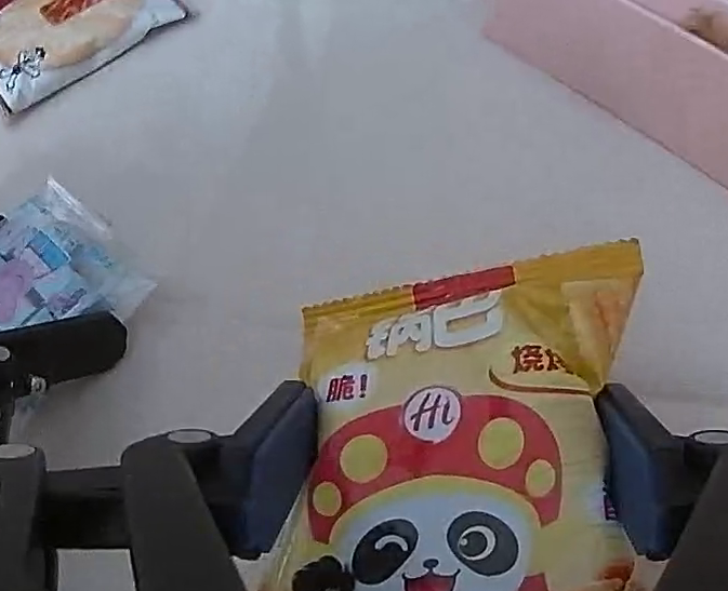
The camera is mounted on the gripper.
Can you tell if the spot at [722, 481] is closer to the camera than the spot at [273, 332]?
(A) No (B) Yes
(B) Yes
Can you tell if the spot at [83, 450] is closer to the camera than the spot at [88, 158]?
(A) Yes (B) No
(A) Yes
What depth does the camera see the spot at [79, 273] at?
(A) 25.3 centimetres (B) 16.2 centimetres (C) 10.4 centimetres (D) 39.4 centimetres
(A) 25.3 centimetres
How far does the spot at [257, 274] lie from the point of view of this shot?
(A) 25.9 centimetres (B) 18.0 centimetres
(A) 25.9 centimetres
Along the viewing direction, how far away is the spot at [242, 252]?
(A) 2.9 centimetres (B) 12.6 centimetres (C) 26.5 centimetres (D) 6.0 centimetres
(C) 26.5 centimetres
